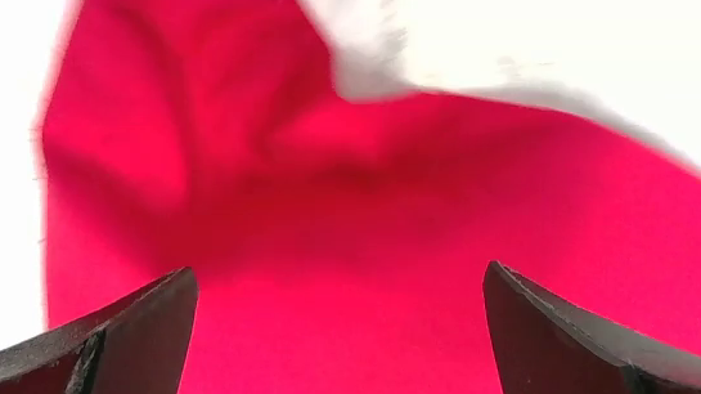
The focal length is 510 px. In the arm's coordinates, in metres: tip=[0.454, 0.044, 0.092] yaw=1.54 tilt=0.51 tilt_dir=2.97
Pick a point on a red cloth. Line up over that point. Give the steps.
Red cloth: at (347, 330)
Going straight down, the gripper lands at: (324, 192)
Error right in the picture ≈ 0.011 m
Error up in the picture ≈ -0.074 m
Picture right, in the arm's axes = (cos(yaw), sin(yaw)) = (cos(1.54), sin(1.54)) = (0.031, 1.000)
Picture up, in the arm's axes = (-sin(yaw), cos(yaw)) = (-1.000, 0.031)
Move = error right · picture right + error up · picture up = 0.011 · (0.031, 1.000) + (-0.074) · (-1.000, 0.031) = (0.074, 0.009) m
Goal = tip + move = (0.454, 0.044) + (0.074, 0.009) = (0.528, 0.053) m
Length of the move = √(0.074² + 0.009²) = 0.075 m
Lined up already (within 0.02 m)? 0.075 ≥ 0.02, so no
